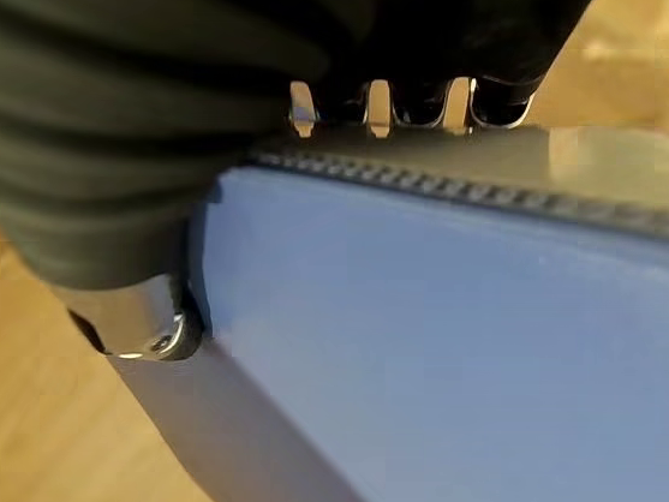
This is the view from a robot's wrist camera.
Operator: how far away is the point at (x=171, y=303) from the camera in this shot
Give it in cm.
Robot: 8.7cm.
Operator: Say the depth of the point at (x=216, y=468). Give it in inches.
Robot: It's 5.5in away.
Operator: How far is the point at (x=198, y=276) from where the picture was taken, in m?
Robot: I'd estimate 0.090m.
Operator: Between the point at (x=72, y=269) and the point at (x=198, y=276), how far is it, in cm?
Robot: About 2.5cm, straight-line.
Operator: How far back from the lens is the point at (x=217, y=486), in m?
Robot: It's about 0.153m away.
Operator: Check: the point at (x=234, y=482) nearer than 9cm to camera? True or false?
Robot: False
